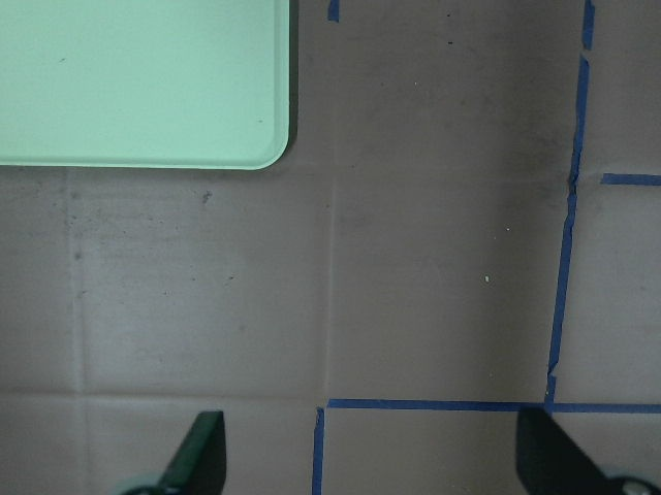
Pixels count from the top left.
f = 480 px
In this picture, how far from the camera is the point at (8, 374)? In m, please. ~0.484 metres.
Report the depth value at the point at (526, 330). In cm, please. ~48.9 centimetres.
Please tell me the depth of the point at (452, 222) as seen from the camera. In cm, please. ~47.0 centimetres.
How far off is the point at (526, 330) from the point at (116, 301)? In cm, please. ~41.5 centimetres.
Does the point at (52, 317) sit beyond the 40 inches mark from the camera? Nope.
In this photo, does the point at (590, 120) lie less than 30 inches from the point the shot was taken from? Yep.
